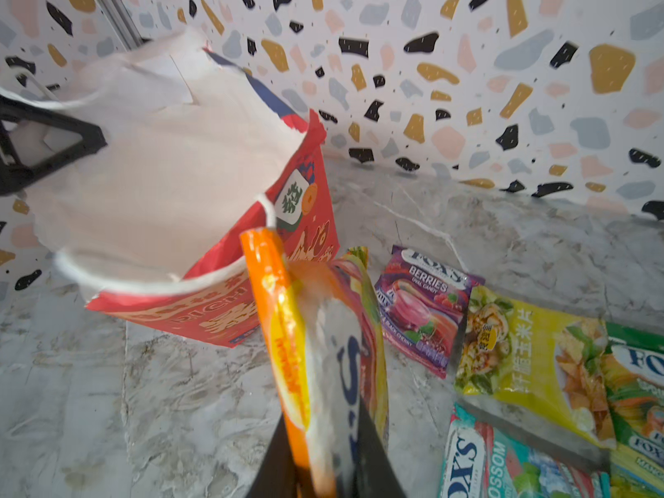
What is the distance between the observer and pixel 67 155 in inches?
8.49

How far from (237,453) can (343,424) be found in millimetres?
339

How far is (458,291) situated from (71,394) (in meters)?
0.562

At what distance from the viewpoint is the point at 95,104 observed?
0.235m

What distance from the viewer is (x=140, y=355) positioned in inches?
16.12

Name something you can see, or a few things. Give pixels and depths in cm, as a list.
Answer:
- yellow packet (531, 366): 30.7 cm
- purple packet (419, 310): 37.1 cm
- orange packet (290, 345): 6.6 cm

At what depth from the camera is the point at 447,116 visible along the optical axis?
1.569 ft

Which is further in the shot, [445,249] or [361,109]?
[361,109]

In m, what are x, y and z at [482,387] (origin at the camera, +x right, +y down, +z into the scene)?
(0.167, 0.144, 0.313)

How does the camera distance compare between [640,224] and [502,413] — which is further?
[640,224]

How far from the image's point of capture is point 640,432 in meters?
0.270

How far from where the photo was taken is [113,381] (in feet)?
1.284

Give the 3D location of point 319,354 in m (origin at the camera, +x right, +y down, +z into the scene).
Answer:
(-0.003, 0.024, 0.067)

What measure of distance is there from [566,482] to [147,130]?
0.491 metres

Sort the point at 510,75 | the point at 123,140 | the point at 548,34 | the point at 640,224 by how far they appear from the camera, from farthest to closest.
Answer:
the point at 640,224 > the point at 510,75 > the point at 548,34 > the point at 123,140

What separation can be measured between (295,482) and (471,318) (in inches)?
14.19

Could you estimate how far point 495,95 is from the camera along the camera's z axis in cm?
42.6

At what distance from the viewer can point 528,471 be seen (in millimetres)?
264
